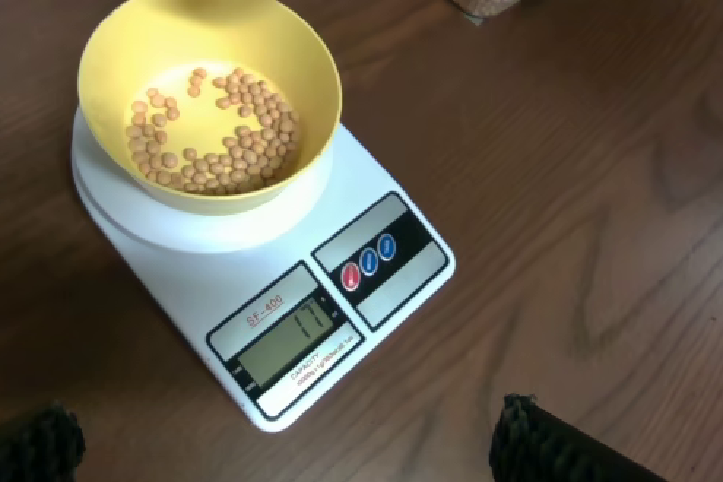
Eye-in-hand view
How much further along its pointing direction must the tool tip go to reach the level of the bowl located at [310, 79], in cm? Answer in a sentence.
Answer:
The forward offset of the bowl located at [310, 79] from the gripper's fingertips along the gripper's pointing direction is 19.2 centimetres.
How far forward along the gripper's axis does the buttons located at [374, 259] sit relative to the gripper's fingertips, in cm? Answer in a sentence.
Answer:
The forward distance from the fingertips along the gripper's pointing direction to the buttons located at [374, 259] is 17.4 centimetres.
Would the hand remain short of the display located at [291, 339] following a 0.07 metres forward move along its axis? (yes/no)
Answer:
yes
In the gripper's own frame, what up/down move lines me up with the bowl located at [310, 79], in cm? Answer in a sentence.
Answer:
The up/down offset of the bowl located at [310, 79] from the tool axis, in the gripper frame, is 5.0 centimetres up.
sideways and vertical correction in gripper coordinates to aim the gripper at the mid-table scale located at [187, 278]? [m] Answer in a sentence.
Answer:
To line the gripper up with the mid-table scale located at [187, 278] in its own frame, it should move 0.054 metres left and 0.044 metres down.
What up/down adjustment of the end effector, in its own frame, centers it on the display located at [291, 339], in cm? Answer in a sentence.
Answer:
The up/down offset of the display located at [291, 339] from the tool axis, in the end effector's frame, is 7.3 centimetres down.
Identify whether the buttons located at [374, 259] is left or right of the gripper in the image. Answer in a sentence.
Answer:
With respect to the fingers, the buttons located at [374, 259] is located on the right.
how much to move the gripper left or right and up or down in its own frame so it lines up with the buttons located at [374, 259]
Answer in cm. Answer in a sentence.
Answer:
To line the gripper up with the buttons located at [374, 259] in its own frame, it should move 4.7 centimetres right and 4.5 centimetres down.
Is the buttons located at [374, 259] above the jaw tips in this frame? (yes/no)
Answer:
Yes.
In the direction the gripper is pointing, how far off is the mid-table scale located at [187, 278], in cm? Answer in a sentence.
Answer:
The forward distance from the fingertips along the gripper's pointing direction to the mid-table scale located at [187, 278] is 14.8 centimetres.
